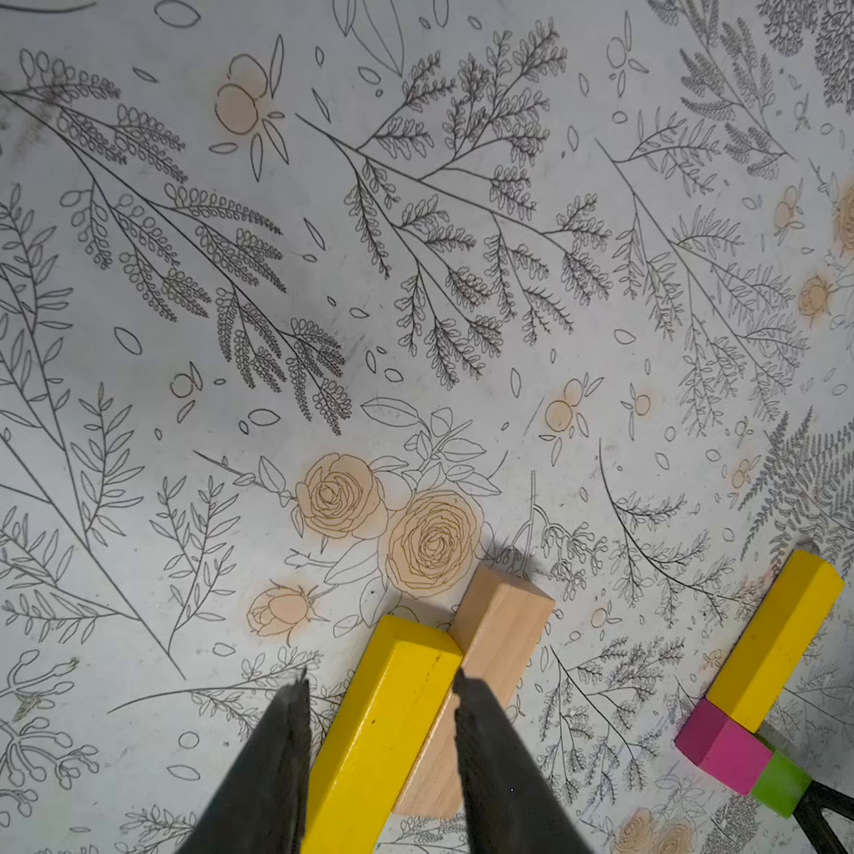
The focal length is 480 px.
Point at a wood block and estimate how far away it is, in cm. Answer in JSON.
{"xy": [507, 609], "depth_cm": 17.4}
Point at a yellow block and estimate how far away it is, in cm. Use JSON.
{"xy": [402, 680], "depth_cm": 16.3}
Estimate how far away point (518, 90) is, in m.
0.15
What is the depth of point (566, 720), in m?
0.22
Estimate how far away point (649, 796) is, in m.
0.26
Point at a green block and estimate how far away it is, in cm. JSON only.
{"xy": [782, 784], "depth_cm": 29.3}
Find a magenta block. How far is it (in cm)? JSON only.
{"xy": [716, 739], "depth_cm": 24.4}
